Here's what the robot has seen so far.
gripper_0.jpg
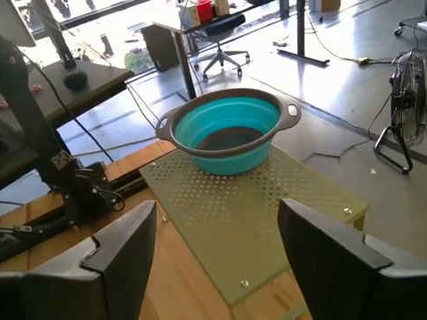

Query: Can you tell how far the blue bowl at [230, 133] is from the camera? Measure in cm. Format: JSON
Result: {"result_cm": 57}
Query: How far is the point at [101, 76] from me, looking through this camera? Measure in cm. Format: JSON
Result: {"result_cm": 104}
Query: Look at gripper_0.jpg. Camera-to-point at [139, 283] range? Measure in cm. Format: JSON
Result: {"result_cm": 8}
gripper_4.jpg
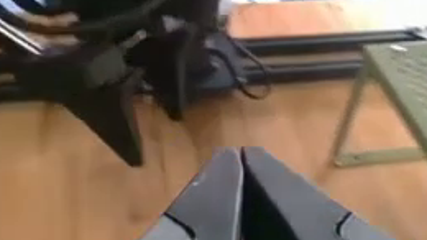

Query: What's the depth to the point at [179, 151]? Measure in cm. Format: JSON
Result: {"result_cm": 57}
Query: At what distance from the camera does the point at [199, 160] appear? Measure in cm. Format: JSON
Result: {"result_cm": 57}
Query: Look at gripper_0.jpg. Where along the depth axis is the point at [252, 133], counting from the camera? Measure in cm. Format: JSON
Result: {"result_cm": 55}
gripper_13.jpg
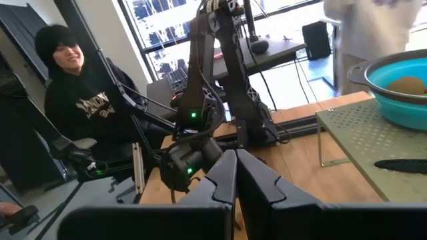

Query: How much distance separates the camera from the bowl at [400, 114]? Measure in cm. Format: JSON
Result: {"result_cm": 34}
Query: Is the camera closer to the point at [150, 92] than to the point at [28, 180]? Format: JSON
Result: {"result": true}
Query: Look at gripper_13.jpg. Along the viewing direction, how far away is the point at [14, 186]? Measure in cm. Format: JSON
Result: {"result_cm": 243}
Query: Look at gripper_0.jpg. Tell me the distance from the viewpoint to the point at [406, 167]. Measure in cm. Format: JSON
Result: {"result_cm": 179}
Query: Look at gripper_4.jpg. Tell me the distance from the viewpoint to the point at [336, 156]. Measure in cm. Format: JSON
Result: {"result_cm": 58}
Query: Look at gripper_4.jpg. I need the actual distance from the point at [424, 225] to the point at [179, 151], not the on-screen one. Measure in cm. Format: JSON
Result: {"result_cm": 26}
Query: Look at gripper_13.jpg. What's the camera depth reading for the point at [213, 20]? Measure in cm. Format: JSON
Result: {"result_cm": 44}
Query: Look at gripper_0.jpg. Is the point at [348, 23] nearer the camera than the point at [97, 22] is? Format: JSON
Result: {"result": false}
